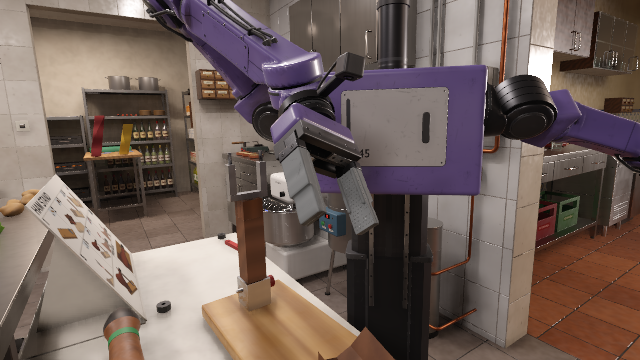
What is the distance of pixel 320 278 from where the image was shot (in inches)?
100.80

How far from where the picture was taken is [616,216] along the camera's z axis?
3.282 metres

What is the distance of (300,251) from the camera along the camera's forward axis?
242.9 cm

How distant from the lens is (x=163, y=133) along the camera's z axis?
5336mm

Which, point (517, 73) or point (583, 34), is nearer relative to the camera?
point (517, 73)

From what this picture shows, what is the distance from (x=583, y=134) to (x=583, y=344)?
5.641 feet

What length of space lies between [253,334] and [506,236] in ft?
4.937

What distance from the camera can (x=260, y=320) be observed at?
24.33 inches

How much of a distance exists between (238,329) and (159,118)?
575.4 centimetres

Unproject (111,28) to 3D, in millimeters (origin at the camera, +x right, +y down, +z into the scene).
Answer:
(-3170, -2303, 5095)

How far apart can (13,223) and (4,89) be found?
211.8 cm

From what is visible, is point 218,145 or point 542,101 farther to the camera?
point 218,145

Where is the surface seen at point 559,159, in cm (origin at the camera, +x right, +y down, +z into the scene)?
(179.5, -15.4, 251.1)

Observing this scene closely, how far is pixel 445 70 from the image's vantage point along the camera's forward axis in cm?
61.2

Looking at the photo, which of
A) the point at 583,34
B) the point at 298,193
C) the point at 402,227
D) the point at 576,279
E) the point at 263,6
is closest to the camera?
the point at 298,193

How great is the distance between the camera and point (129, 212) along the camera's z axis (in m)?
4.619

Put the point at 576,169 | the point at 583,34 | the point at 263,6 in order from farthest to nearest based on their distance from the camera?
the point at 263,6
the point at 583,34
the point at 576,169

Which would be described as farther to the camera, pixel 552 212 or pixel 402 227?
pixel 552 212

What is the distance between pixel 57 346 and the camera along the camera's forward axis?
600 mm

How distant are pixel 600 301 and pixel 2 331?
9.435 feet

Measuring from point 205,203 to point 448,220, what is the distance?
2.431 meters

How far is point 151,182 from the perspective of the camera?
533.3 cm

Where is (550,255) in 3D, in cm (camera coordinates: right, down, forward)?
(198.1, 64.9, 288.0)
